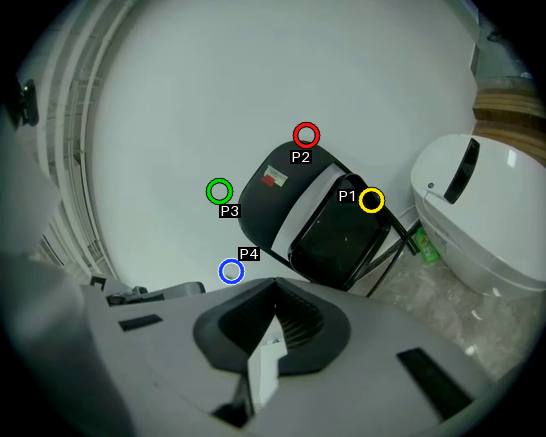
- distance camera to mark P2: 459 millimeters
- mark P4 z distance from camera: 837 millimeters
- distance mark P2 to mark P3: 464 millimeters
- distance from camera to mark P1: 476 millimeters
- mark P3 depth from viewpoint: 592 millimeters
